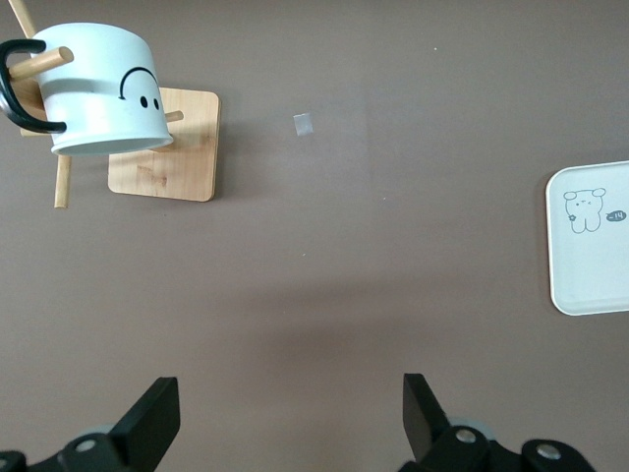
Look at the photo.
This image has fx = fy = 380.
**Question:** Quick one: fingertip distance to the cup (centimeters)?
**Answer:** Estimated at 25.6 cm.

